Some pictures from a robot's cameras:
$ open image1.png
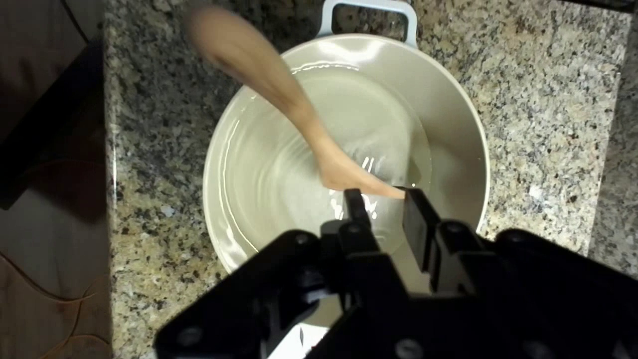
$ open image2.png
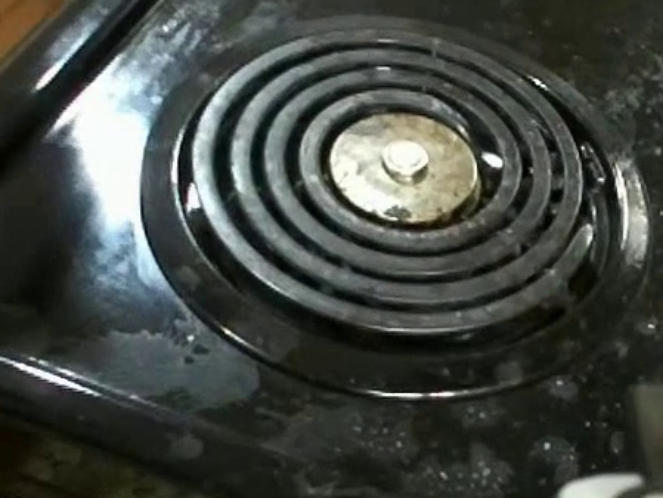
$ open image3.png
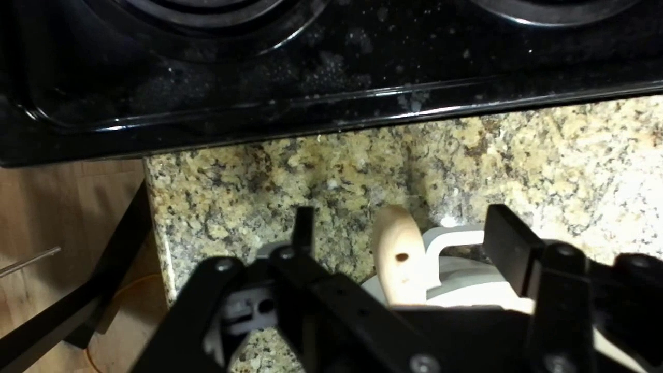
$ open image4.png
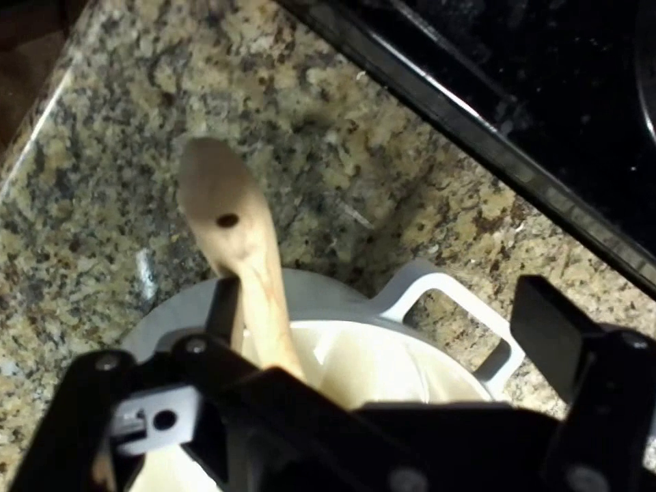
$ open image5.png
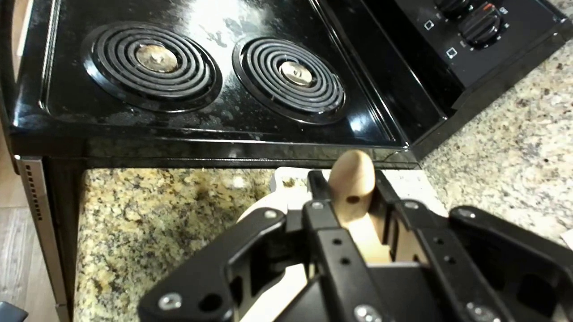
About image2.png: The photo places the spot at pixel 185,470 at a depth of 13 inches.
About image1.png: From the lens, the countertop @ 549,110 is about 18 inches away.
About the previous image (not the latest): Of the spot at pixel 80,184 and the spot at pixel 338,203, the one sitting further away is the spot at pixel 338,203.
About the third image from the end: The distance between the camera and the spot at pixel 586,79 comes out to 10 inches.
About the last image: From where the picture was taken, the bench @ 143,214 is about 15 inches away.
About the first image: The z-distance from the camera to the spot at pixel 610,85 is 19 inches.
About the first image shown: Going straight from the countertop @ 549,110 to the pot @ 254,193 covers 15 inches.
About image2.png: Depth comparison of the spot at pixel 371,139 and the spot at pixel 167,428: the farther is the spot at pixel 371,139.
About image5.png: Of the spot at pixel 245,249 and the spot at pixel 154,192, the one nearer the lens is the spot at pixel 245,249.
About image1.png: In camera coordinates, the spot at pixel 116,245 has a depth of 14 inches.
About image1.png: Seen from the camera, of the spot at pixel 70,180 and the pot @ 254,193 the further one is the spot at pixel 70,180.
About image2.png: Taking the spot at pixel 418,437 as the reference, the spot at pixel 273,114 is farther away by 3 inches.
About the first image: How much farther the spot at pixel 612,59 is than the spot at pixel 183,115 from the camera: 4 inches.
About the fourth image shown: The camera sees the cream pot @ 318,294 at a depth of 11 inches.
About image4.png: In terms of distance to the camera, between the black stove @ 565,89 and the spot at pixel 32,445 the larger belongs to the black stove @ 565,89.
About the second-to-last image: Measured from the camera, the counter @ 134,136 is 11 inches away.
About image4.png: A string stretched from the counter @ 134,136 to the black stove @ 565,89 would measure 9 inches.
